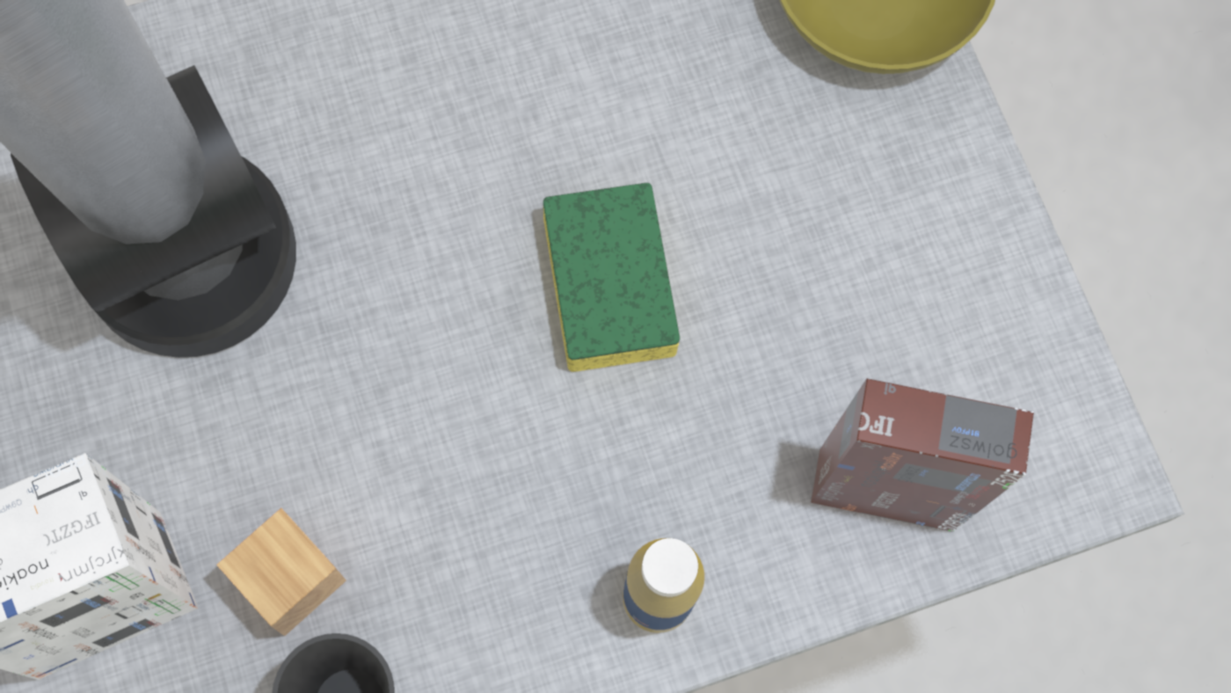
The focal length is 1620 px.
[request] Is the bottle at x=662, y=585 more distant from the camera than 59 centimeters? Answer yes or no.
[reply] Yes
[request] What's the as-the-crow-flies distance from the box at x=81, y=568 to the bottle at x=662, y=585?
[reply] Approx. 30.4 centimeters
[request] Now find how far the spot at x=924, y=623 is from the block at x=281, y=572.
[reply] Approx. 106.0 centimeters
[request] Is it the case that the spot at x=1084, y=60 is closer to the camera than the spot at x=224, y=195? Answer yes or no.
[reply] No
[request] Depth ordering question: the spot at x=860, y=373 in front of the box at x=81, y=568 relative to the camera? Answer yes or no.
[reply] No
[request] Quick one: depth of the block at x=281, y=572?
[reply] Approx. 94.9 centimeters
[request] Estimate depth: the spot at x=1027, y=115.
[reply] Approx. 202.6 centimeters
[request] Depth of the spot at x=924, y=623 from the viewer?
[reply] Approx. 183.9 centimeters
